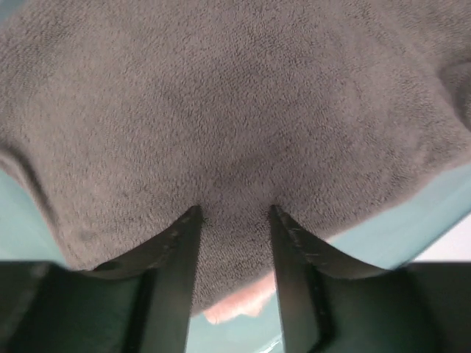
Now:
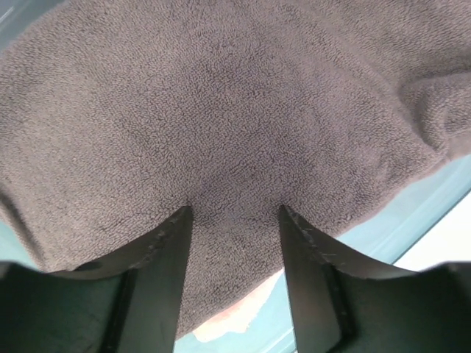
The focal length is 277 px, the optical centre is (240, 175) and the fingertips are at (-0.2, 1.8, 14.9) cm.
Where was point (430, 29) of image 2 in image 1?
out of view
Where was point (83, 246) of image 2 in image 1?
[102, 213]
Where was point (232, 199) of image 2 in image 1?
[263, 172]
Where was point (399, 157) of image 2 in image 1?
[439, 141]
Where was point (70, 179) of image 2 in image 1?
[94, 140]
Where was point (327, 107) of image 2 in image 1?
[369, 82]
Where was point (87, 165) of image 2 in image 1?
[113, 125]
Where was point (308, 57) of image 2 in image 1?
[351, 30]
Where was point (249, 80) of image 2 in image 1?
[290, 47]
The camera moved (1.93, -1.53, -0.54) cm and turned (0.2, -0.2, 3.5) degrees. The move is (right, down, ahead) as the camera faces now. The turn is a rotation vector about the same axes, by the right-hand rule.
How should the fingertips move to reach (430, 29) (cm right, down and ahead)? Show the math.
Match in image 1: out of view, so can't triangulate
Depth by eye ≈ 16.3 cm
Right of the camera = (x - centre x) · depth / focal length = (430 - 240) · 16.3 / 277 = 11.2 cm
Down from the camera = (y - centre y) · depth / focal length = (29 - 175) · 16.3 / 277 = -8.6 cm
Offset = (right, down, depth) - fingertips = (11.2, -8.6, 16.3) - (-0.2, 1.8, 14.9) = (11.4, -10.4, 1.4) cm
Between the fingers? no
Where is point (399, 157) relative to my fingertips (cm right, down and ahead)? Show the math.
Match in image 1: (439, 141)
Lens distortion: small
Corrected for the turn = (439, 141) rotated by (-0.2, 0.2, -3.5) degrees = (438, 130)
Parallax in x = 438 - 399 = 39 px
Pixels from centre = 438 - 240 = 198 px
Depth = (focal length · move right - pixels from centre · move ahead) / parallax = (277 · 1.93 - 198 · (-0.54)) / 39 = (534.61 - (-106.92)) / 39 = 641.53 / 39 = 16.4 cm
Right of the camera = (x - centre x) · depth / focal length = (399 - 240) · 16.4 / 277 = 9.4 cm
Down from the camera = (y - centre y) · depth / focal length = (157 - 175) · 16.4 / 277 = -1.1 cm
Offset = (right, down, depth) - fingertips = (9.4, -1.1, 16.4) - (-0.2, 1.8, 14.9) = (9.6, -2.9, 1.5) cm
Between the fingers? no
